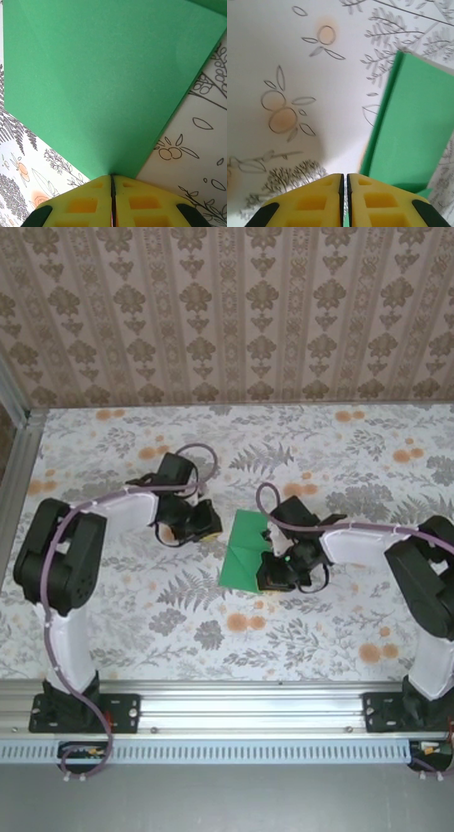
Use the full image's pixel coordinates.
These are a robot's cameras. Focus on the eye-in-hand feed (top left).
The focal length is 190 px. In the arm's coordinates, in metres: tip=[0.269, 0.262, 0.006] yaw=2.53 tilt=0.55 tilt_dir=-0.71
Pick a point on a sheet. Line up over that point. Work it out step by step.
Sheet: at (100, 85)
Going straight down, the gripper lands at: (113, 183)
Error right in the picture ≈ -0.004 m
Error up in the picture ≈ 0.051 m
Picture right, in the arm's axes = (cos(yaw), sin(yaw)) = (cos(2.53), sin(2.53)) = (-0.819, 0.574)
Picture up, in the arm's axes = (-sin(yaw), cos(yaw)) = (-0.574, -0.819)
Move = error right × picture right + error up × picture up = -0.004 × (-0.819, 0.574) + 0.051 × (-0.574, -0.819) = (-0.026, -0.044) m
New position = tip + move = (0.269, 0.262) + (-0.026, -0.044) = (0.243, 0.218) m
Length of the move = √((-0.026)² + (-0.044)²) = 0.051 m
Lined up already (within 0.02 m)? 0.051 ≥ 0.02, so no
